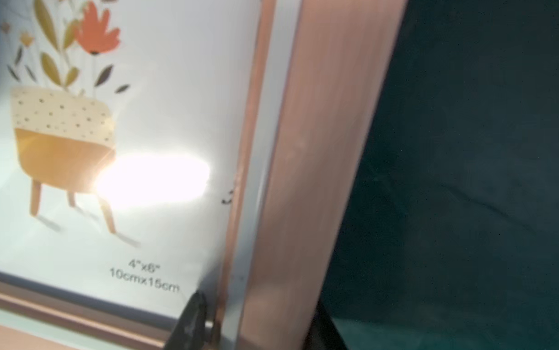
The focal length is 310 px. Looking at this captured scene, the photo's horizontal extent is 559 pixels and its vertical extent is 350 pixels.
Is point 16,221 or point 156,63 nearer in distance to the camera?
point 156,63

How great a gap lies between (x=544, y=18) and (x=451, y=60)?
18 mm

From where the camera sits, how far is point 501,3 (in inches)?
2.80

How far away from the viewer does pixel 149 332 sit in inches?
3.86

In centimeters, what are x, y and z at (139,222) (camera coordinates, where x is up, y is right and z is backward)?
(-1.3, -4.1, -8.6)

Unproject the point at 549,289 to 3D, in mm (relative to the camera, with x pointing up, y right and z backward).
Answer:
(-29, 74, -98)

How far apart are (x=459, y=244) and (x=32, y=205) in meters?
0.126

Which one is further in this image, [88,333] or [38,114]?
[88,333]

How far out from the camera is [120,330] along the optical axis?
97mm

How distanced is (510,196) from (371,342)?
5.8 cm

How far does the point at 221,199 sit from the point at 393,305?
63 millimetres

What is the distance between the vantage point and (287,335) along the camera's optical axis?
84 mm

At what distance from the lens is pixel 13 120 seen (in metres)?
0.074

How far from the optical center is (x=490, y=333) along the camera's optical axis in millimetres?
105

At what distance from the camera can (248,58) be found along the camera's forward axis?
6.6 cm

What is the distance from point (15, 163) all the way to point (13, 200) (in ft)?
0.042

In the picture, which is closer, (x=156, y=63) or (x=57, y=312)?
(x=156, y=63)

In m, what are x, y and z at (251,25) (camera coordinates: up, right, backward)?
(0.030, -0.006, -0.063)

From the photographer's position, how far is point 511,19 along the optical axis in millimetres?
72

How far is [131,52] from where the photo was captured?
6.7cm

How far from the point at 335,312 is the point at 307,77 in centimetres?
7.5
